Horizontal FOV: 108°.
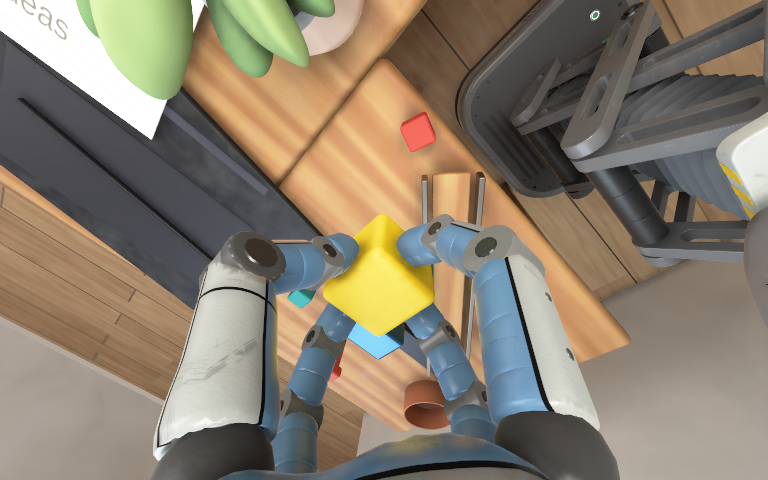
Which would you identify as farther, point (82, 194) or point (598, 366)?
point (598, 366)

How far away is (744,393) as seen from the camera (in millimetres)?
850

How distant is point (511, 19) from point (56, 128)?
3.642 ft

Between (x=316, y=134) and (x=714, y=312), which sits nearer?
(x=316, y=134)

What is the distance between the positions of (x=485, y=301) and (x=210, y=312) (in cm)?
5.5

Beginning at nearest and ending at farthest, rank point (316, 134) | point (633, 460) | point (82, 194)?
point (316, 134) → point (82, 194) → point (633, 460)

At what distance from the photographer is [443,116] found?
3.383ft

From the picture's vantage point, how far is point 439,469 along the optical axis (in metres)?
0.028

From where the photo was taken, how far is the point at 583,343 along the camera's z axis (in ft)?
1.719

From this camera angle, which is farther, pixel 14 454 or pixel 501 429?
pixel 14 454

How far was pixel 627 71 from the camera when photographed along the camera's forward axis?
40.7 cm

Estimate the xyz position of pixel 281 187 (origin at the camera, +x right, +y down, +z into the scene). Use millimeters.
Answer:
(-159, -82, 439)

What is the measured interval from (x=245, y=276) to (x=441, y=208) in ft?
1.156

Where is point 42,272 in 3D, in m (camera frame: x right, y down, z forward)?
(-2.116, 0.201, 1.749)

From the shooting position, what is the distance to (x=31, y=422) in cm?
193.9

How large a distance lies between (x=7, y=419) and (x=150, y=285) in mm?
1457

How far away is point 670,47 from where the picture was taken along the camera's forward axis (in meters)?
0.398

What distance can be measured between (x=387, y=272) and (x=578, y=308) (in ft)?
1.693

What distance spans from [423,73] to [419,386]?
3.159 ft

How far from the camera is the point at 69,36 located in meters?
0.345

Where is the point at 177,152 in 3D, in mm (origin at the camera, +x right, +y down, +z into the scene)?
(-301, -128, 412)

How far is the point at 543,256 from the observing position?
44.2cm

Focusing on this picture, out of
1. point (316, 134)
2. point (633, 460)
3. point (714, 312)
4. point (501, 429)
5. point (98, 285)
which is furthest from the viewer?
point (98, 285)
